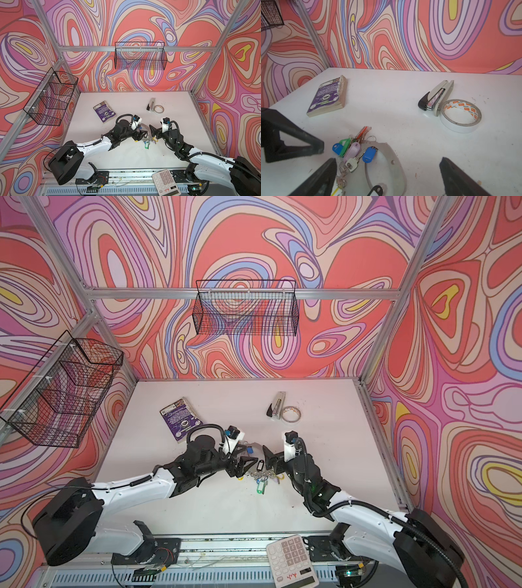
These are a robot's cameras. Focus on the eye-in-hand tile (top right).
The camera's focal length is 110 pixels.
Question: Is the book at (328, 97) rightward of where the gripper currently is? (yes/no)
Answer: No.

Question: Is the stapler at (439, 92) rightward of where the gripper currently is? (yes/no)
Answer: Yes.

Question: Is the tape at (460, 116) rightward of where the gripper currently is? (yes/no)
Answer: Yes.

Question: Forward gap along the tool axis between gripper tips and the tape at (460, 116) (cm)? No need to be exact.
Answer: Something like 19 centimeters.

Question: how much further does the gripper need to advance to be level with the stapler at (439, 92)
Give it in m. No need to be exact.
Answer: About 0.27 meters.

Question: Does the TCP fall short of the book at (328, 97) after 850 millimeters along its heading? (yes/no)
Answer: No.

